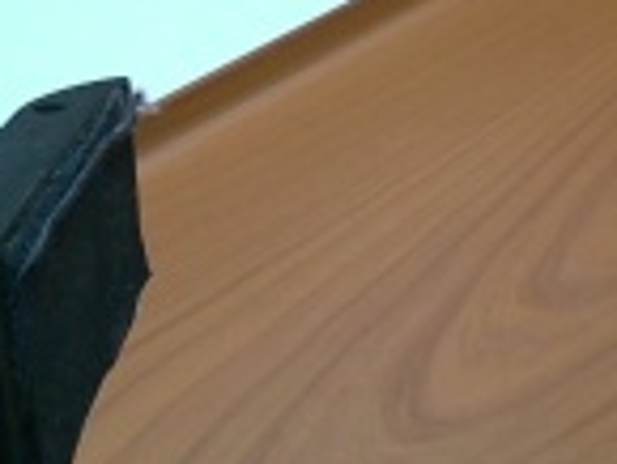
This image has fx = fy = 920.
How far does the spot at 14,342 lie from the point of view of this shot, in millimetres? 76 mm
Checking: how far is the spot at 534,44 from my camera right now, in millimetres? 296 mm
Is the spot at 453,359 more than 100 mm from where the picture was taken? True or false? True
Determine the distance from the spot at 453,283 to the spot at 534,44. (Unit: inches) 4.3 in
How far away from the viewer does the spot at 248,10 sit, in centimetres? 33.2 cm
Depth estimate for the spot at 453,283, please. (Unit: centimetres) 22.4 cm
